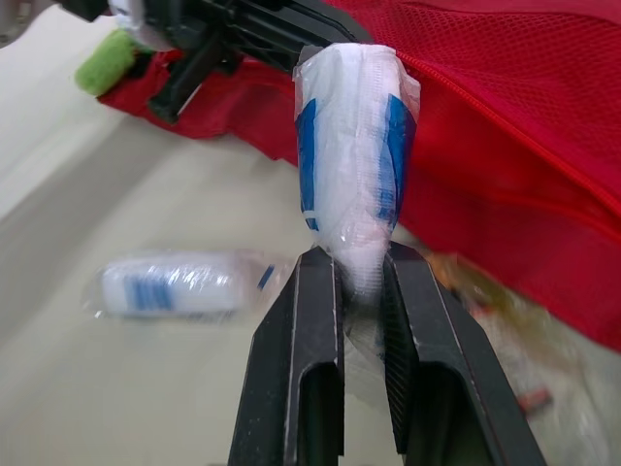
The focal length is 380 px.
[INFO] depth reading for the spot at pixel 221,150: 21.7 centimeters
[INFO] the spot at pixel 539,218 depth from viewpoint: 13.9 centimeters
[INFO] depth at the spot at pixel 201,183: 21.0 centimeters
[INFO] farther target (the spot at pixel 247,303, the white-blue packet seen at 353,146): the spot at pixel 247,303
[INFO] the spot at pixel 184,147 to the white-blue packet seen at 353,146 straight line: 16.5 centimeters
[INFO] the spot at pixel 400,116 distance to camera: 9.9 centimeters
